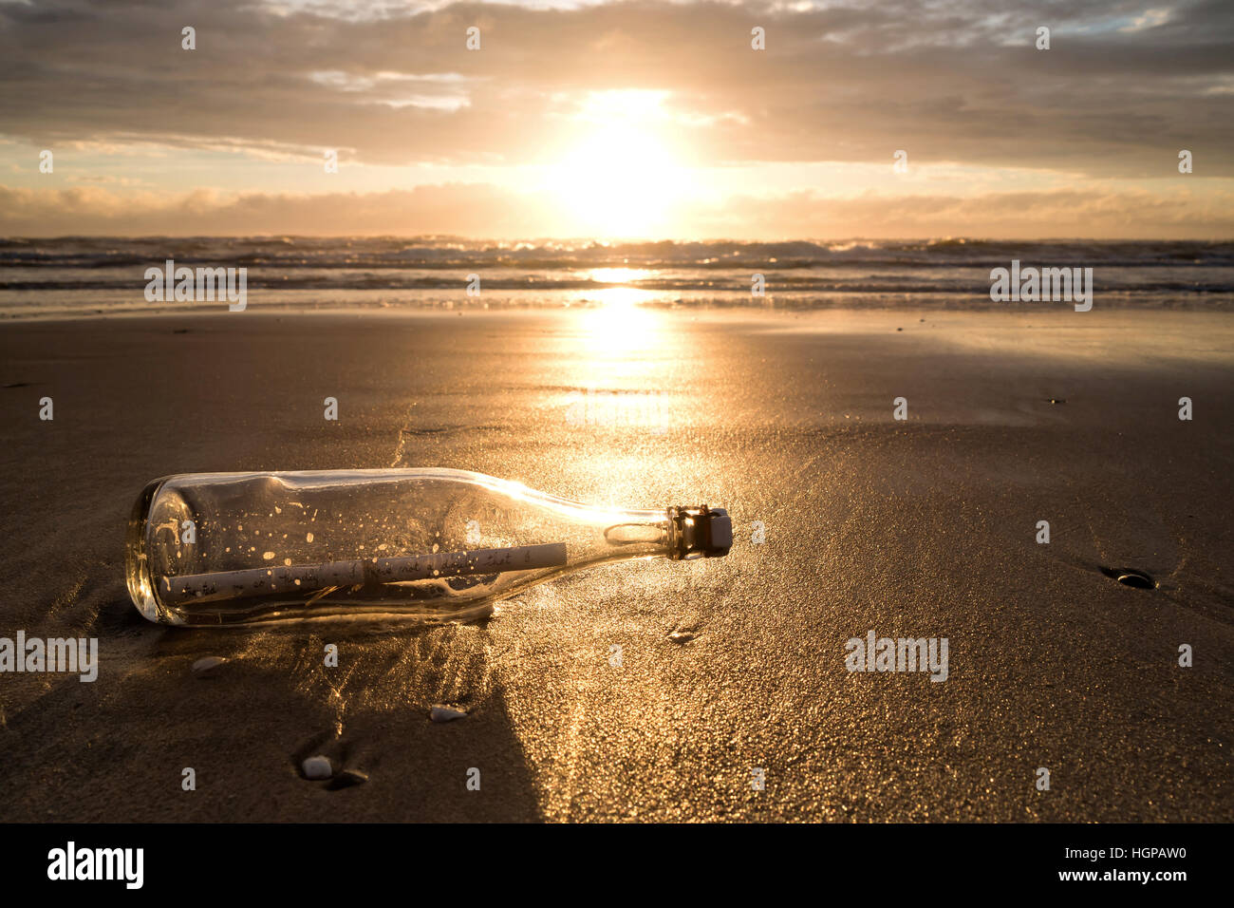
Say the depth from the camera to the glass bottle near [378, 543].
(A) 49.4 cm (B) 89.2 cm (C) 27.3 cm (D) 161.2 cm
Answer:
(A)
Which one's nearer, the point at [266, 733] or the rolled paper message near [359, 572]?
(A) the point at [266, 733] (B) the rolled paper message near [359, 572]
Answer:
(A)
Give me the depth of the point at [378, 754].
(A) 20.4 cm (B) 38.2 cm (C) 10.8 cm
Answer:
(B)
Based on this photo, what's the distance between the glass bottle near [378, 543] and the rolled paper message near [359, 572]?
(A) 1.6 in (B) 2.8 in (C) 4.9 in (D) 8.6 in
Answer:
(A)
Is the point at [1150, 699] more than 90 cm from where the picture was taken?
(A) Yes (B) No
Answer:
(B)
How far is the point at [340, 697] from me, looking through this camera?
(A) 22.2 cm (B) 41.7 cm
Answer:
(B)
